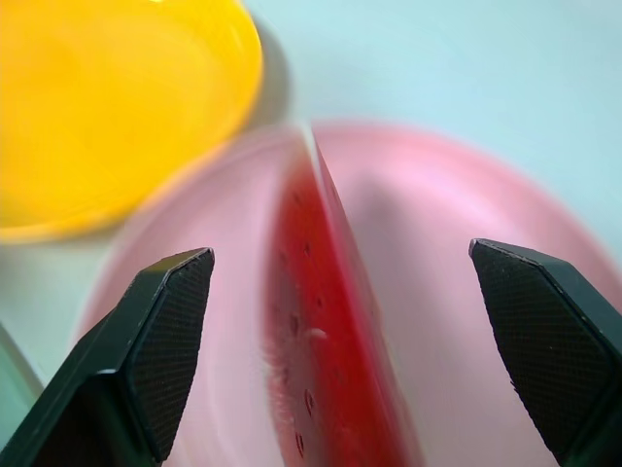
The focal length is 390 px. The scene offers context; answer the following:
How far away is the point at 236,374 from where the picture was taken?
0.468 ft

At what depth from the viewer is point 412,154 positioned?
0.632 feet

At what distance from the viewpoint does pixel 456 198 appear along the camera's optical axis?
0.596 ft

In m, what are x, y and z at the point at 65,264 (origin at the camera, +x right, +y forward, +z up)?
(-0.101, 0.160, -0.013)

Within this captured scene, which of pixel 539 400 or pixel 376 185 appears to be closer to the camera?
pixel 539 400

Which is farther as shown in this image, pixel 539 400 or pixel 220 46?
pixel 220 46

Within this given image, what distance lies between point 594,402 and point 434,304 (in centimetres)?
9.5

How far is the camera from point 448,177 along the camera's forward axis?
187 mm

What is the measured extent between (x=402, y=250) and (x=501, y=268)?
0.08 meters

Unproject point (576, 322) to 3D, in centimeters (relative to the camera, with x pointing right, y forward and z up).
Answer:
(4.7, 6.5, -1.5)

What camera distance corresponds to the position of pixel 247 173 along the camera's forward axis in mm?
177

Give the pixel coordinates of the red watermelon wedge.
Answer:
[325,331]

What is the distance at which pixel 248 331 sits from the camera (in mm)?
148

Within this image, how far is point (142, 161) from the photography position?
0.19 meters

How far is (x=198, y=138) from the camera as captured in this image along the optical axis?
0.19 meters

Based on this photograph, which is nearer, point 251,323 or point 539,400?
point 539,400

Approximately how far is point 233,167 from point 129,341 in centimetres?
12.7

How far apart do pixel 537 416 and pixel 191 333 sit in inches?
2.88
